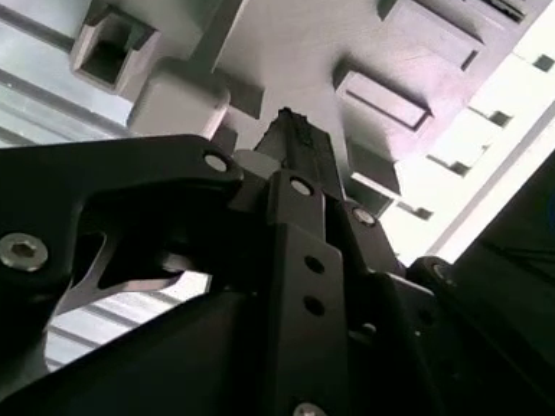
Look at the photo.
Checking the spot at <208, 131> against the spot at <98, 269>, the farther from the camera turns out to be the spot at <208, 131>.
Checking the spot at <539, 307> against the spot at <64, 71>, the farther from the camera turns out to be the spot at <539, 307>.
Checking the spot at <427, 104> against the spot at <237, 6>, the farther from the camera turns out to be the spot at <427, 104>.
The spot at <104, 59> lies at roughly 30.3cm from the camera.
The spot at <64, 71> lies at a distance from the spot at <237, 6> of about 12.3cm.
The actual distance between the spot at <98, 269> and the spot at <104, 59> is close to 23.0cm.
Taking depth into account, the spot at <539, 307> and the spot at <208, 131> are 144.5cm apart.
